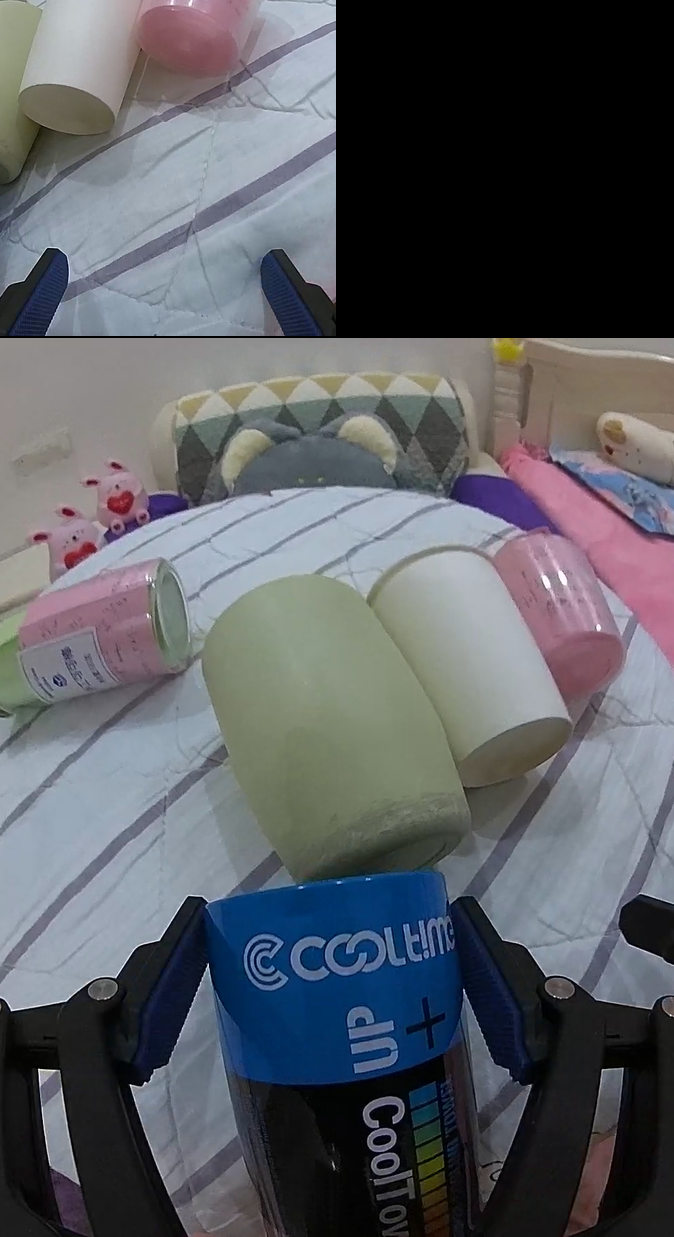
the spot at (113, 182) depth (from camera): 14.7 cm
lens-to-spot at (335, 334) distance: 6.5 cm
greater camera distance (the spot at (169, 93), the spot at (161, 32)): the spot at (169, 93)
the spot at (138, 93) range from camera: 17.0 cm
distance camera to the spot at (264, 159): 13.0 cm
